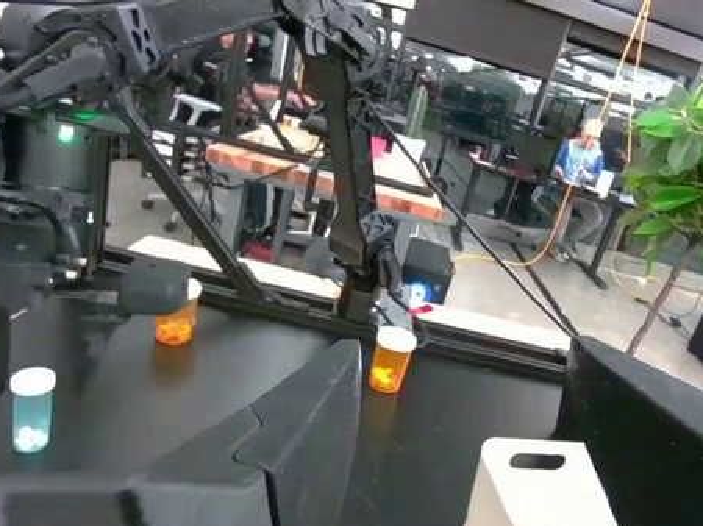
The alignment correction needed for the white cap seen at <33, 381> in the gripper's own frame is 311 millimeters to the left and 152 millimeters down.
The camera's distance to the white cap seen at <33, 381> comes out to 379 millimeters.
